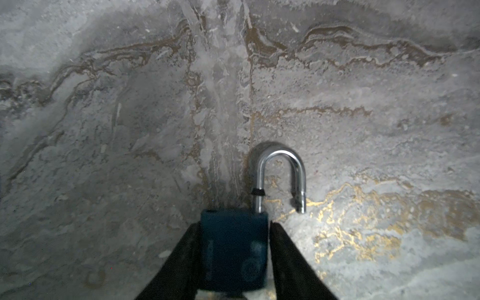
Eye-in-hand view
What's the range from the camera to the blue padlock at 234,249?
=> Approximately 8.6 cm
